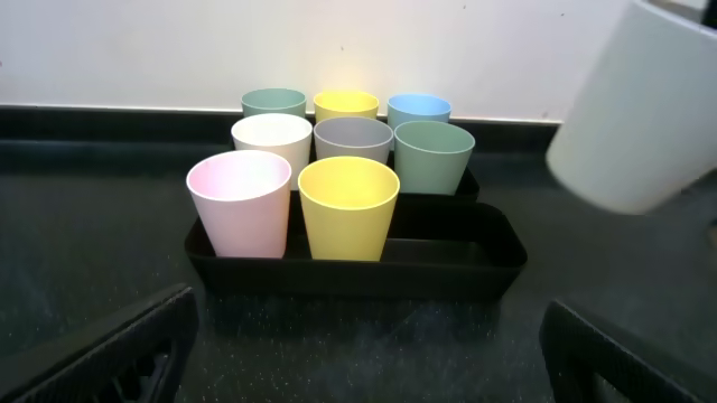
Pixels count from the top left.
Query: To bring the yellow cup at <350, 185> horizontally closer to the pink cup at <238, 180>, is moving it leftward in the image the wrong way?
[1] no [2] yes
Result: [1]
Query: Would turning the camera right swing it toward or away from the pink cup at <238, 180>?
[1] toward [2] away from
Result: [2]
